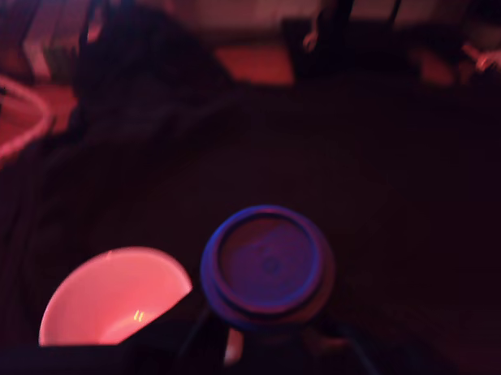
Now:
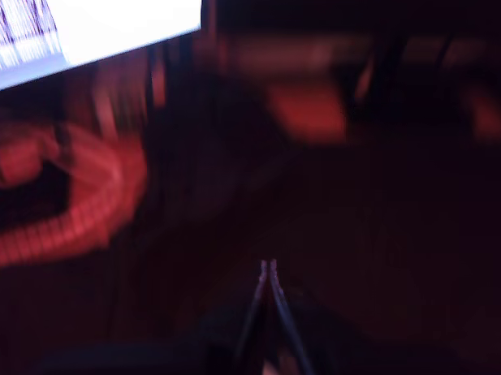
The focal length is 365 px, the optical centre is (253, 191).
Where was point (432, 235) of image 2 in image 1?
[372, 169]
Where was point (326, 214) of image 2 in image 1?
[265, 152]
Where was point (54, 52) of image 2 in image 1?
out of view
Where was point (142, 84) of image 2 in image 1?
[76, 27]
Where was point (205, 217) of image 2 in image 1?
[129, 147]
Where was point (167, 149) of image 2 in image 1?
[98, 89]
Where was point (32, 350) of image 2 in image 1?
out of view
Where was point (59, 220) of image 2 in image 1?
out of view
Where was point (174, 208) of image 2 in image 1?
[94, 136]
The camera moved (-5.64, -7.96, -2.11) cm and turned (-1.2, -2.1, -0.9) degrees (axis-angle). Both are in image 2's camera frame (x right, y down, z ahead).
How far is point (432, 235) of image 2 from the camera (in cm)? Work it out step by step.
Same point in image 1: (372, 169)
Lens distortion: small
Without the rotation = (372, 169) rotated by (1.2, 2.1, 0.9) degrees = (388, 163)
Shift in y = 163 − 235 = -72 px
Pixels from centre = 163 − 191 = -28 px
Depth = (focal length × move down − pixels from centre × move ahead) / shift = (365 × (-7.96) − (-28) × (-2.11)) / (-72) = (-2905.4 − 59.08) / (-72) = -2964.48 / (-72) = 41.2 cm
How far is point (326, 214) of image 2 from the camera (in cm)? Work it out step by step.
Same point in image 1: (265, 152)
Lens distortion: small
Without the rotation = (265, 152) rotated by (1.2, 2.1, 0.9) degrees = (279, 144)
Shift in y = 144 − 214 = -70 px
Pixels from centre = 144 − 191 = -47 px
Depth = (focal length × move down − pixels from centre × move ahead) / shift = (365 × (-7.96) − (-47) × (-2.11)) / (-70) = (-2905.4 − 99.17) / (-70) = -3004.57 / (-70) = 42.9 cm
